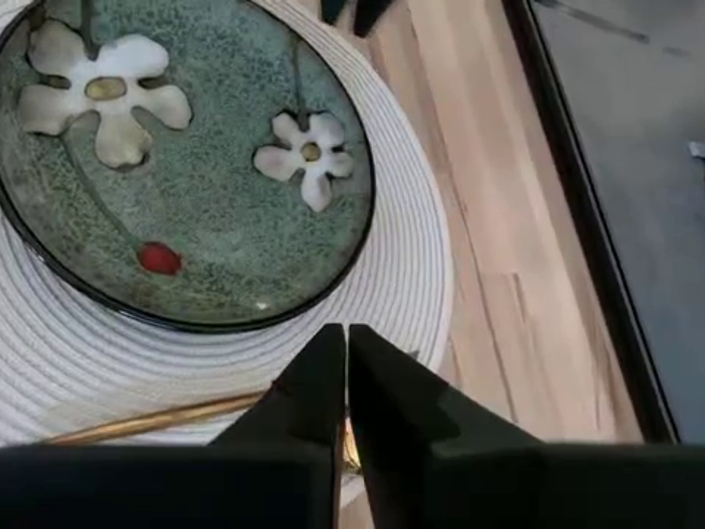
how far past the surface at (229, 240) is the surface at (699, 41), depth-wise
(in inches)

112.5

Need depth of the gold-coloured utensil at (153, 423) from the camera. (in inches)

8.6

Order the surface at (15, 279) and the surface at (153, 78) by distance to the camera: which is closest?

surface at (15, 279)

